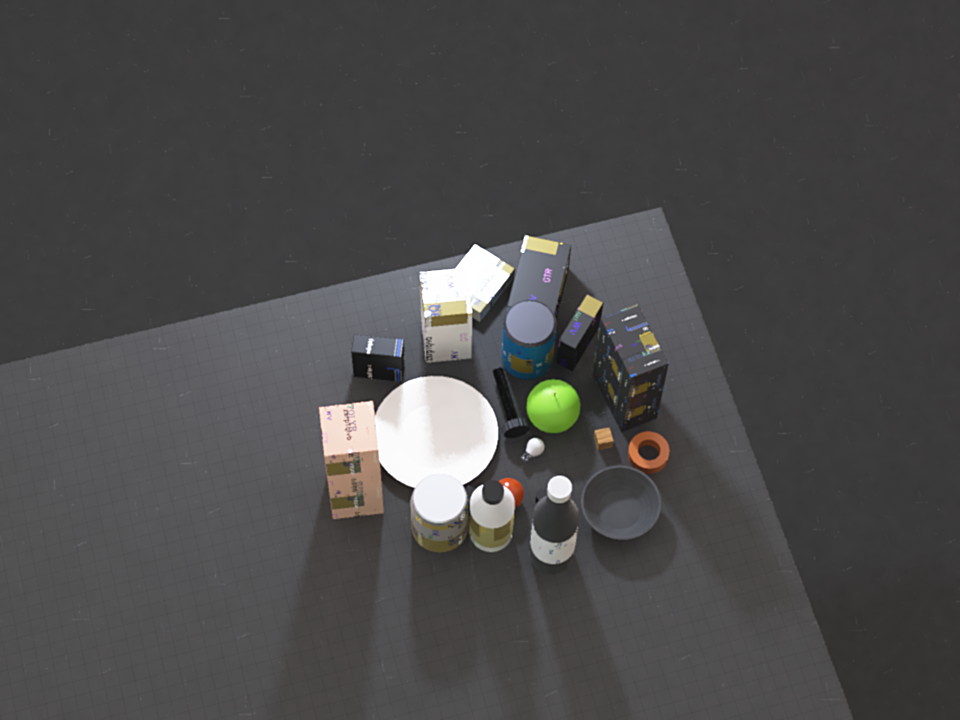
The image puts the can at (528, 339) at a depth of 275 centimeters.
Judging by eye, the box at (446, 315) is 273 centimeters from the camera.
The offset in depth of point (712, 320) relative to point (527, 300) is 105 centimeters.
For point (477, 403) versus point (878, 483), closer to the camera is point (477, 403).
